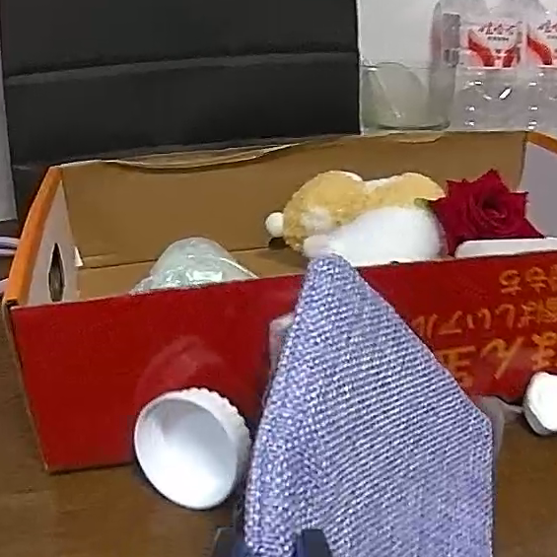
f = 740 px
How far apart, point to point, are the plush toy at column 328, row 201 and the white plastic bottle cap at column 191, row 437? Tell me briefly.
Answer:
Straight line: 8.4 in.
the white plastic bottle cap at column 191, row 437 how wide
Tell me briefly.
Answer:
About 1.6 in across.
Say the depth of the white plastic bottle cap at column 191, row 437. Tell me briefly.
Answer:
I'd estimate 10.1 in.
please estimate depth for the plush toy at column 328, row 201
Tell me briefly.
Answer:
Around 16.5 in.
